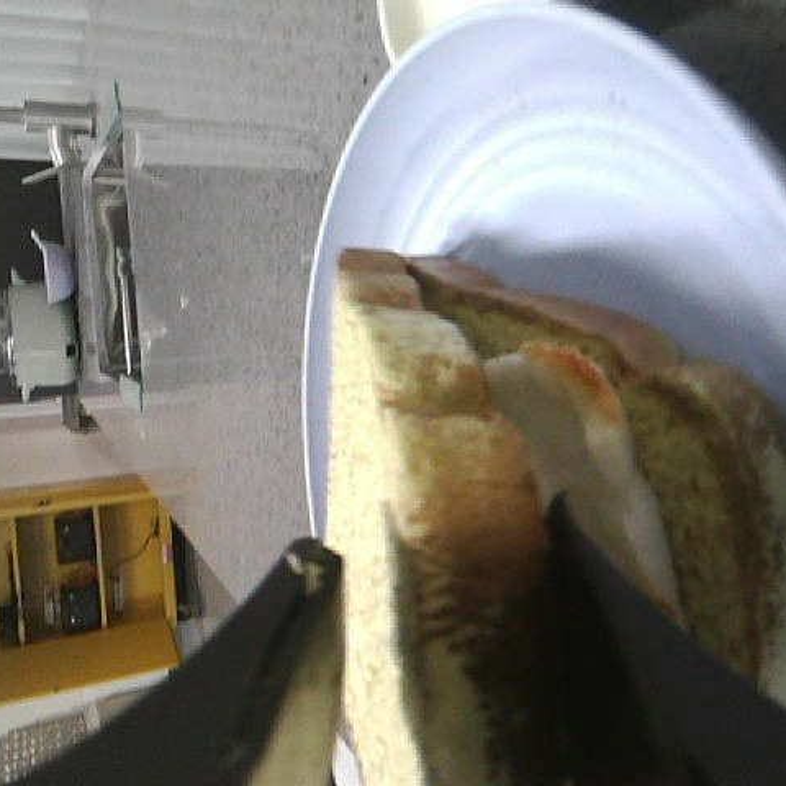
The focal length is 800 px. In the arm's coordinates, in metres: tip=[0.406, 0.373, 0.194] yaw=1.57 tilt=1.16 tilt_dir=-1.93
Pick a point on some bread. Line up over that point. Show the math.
Bread: pixel (395, 493)
Going straight down, the gripper lands at: (441, 595)
Error right in the picture ~ 0.007 m, after correcting for the viewing angle (in raw pixels, the point is left of the landing spot)
Error up in the picture ~ 0.017 m
Picture right, in the arm's axes = (cos(yaw), sin(yaw)) = (cos(1.57), sin(1.57)) = (0.001, 1.000)
Picture up, in the arm's axes = (-sin(yaw), cos(yaw)) = (-1.000, 0.001)
Move = error right * picture right + error up * picture up = 0.007 * (0.001, 1.000) + 0.017 * (-1.000, 0.001) = (-0.017, 0.007) m
Goal = tip + move = (0.406, 0.373) + (-0.017, 0.007) = (0.389, 0.380) m
Length of the move = sqrt((-0.017)**2 + 0.007**2) = 0.018 m
Lined up before the move (within 0.02 m)? 0.018 < 0.02, so yes
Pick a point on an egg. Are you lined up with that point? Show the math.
Egg: pixel (565, 411)
Going straight down, the gripper lands at: (441, 595)
Error right in the picture ~ -0.007 m, after correcting for the viewing angle (in raw pixels, the point is right of the landing spot)
Error up in the picture ~ 0.025 m
Picture right, in the arm's axes = (cos(yaw), sin(yaw)) = (cos(1.57), sin(1.57)) = (0.001, 1.000)
Picture up, in the arm's axes = (-sin(yaw), cos(yaw)) = (-1.000, 0.001)
Move = error right * picture right + error up * picture up = -0.007 * (0.001, 1.000) + 0.025 * (-1.000, 0.001) = (-0.025, -0.007) m
Goal = tip + move = (0.406, 0.373) + (-0.025, -0.007) = (0.381, 0.366) m
Length of the move = sqrt((-0.025)**2 + (-0.007)**2) = 0.026 m
Lined up (within 0.02 m)? 0.026 >= 0.02, so no
